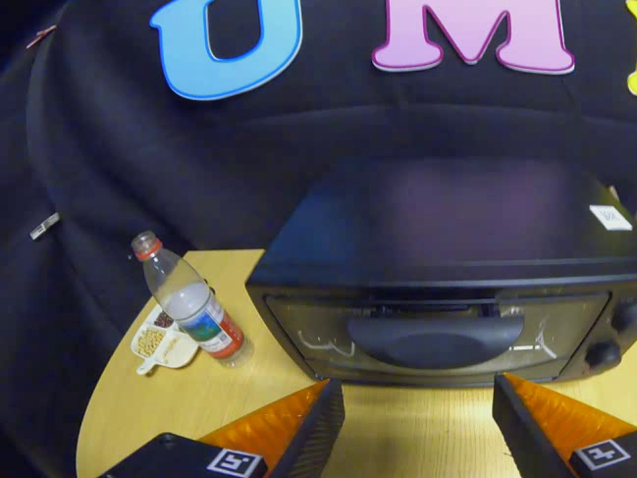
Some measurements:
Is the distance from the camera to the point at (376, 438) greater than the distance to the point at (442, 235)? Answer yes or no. yes
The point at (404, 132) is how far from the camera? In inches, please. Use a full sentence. The distance between the lens and the point at (404, 132) is 22.0 inches.
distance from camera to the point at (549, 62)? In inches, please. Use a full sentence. Looking through the camera, the point at (549, 62) is about 15.6 inches away.
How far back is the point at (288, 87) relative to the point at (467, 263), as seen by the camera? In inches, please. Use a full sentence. The distance from the camera to the point at (288, 87) minus the distance to the point at (467, 263) comes out to 14.1 inches.
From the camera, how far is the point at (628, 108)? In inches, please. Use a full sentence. The depth of the point at (628, 108) is 15.2 inches.
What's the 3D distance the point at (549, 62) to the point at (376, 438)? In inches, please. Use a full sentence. The estimated distance from the point at (376, 438) to the point at (549, 62) is 28.5 inches.
